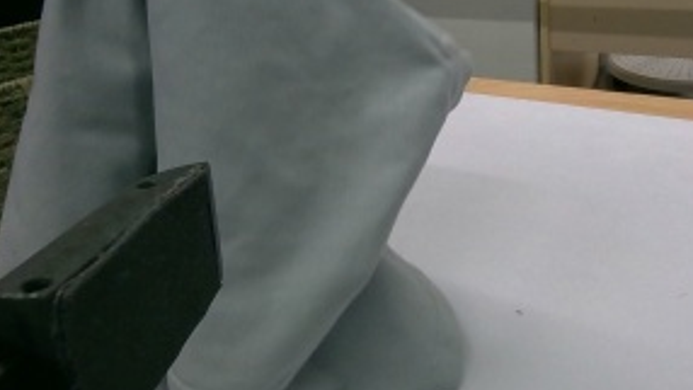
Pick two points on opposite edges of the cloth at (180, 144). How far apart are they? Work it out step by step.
Real span ≈ 14.9 cm
Endpoints: (20, 142), (429, 149)
Span in the image = √((429 − 20)² + (149 − 142)²) = 409 px
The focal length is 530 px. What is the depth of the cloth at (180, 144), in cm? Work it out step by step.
Depth = focal length × real span / span in the image = 530 × 14.9 / 409 = 19.3 cm
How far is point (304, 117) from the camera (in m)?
0.196
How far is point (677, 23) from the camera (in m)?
1.406
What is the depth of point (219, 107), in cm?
18.6
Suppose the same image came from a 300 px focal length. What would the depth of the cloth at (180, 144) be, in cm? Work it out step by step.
Depth = focal length × real span / span in the image = 300 × 14.9 / 409 = 10.9 cm
